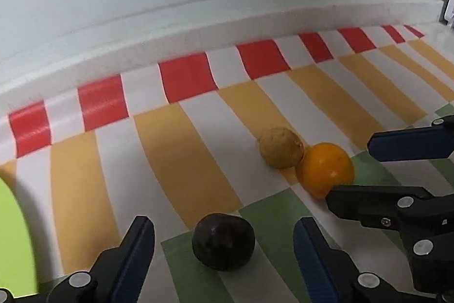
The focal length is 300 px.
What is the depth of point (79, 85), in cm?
21.6
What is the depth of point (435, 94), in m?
0.251
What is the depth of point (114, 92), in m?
0.225
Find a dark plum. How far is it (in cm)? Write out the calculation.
Pixel: (223, 242)
Edges: (191, 242), (255, 242)
Size in the image = 255 - 191 = 64 px
Physical size ≈ 3.0 cm
Distance from the camera = focal length · physical size / size in the image = 300 · 3.0 / 64 = 14.1 cm
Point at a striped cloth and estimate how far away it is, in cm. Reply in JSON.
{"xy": [179, 156], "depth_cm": 19.5}
